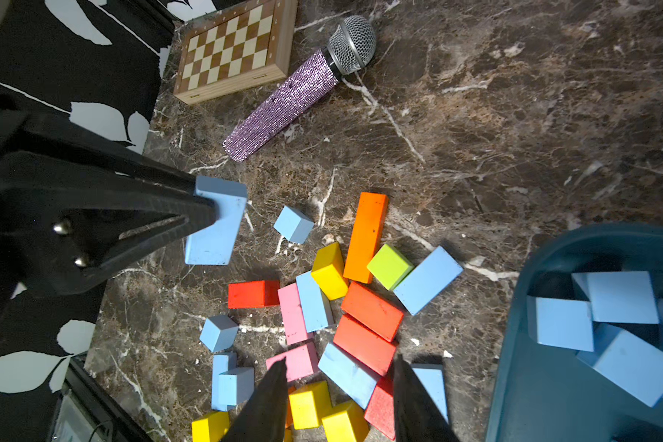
Which way should the camera pan to bring the dark teal tray at (554, 403) to the middle of the frame: right or left?
right

With respect to the blue cube at (293, 224), does a leftward slide of the gripper in the camera image move it away from it or toward it?
toward it

